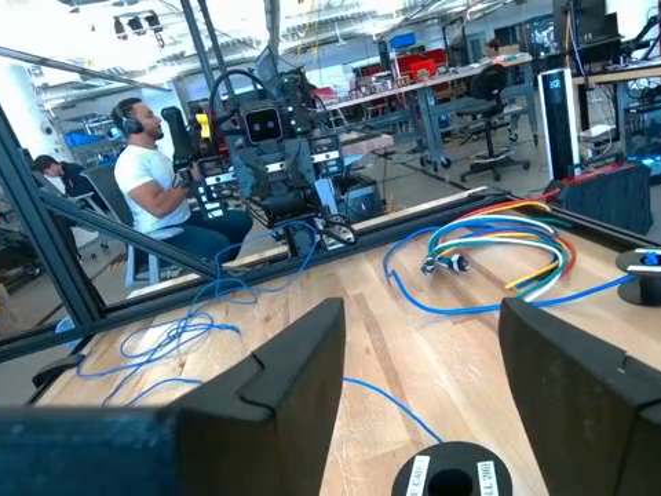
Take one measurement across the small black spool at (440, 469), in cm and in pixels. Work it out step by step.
Real size ≈ 6.2 cm
Opposite edges: (401, 469), (507, 469)
Apparent size = 507 − 401 = 106 px
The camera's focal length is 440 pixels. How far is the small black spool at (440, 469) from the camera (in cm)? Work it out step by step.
Depth = focal length × real size / apparent size = 440 × 6.2 / 106 = 25.7 cm
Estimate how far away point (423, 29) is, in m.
4.13
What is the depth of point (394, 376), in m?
0.37
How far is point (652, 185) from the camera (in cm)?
272.8
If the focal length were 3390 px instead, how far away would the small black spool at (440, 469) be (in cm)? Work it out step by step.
Depth = focal length × real size / apparent size = 3390 × 6.2 / 106 = 198.3 cm
